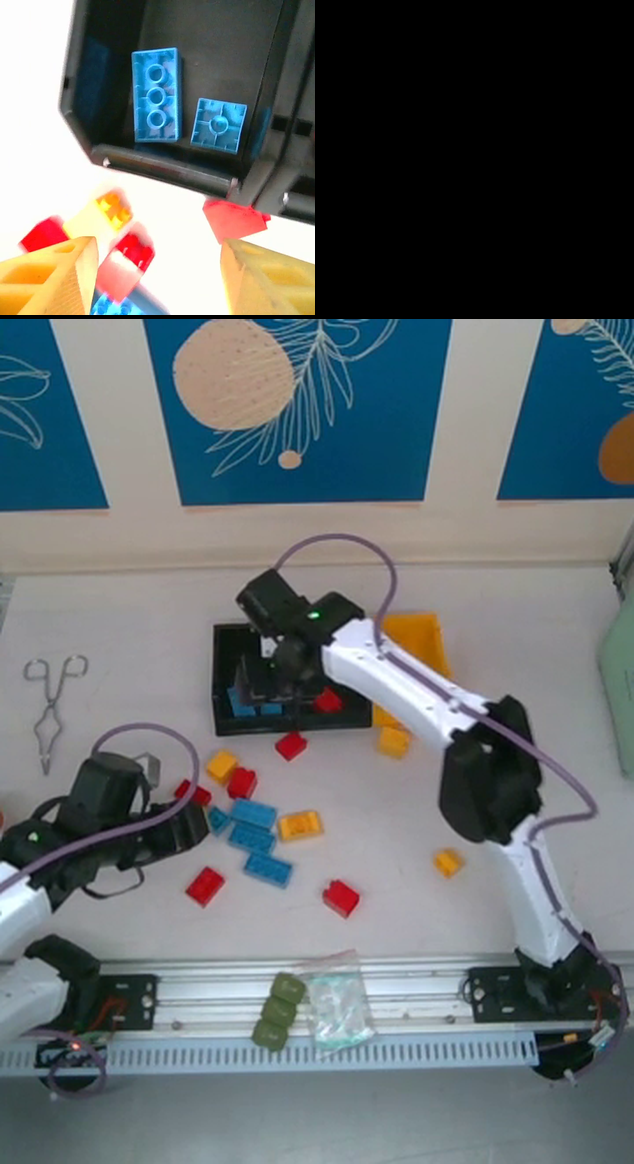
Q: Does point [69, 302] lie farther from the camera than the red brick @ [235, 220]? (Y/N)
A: N
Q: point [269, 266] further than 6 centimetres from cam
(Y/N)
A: Y
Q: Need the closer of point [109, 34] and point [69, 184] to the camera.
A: point [109, 34]
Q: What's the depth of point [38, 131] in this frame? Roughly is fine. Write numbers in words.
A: twenty-four centimetres
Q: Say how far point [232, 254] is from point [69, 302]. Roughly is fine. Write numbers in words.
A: five centimetres
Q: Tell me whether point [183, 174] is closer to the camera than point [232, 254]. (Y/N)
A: N
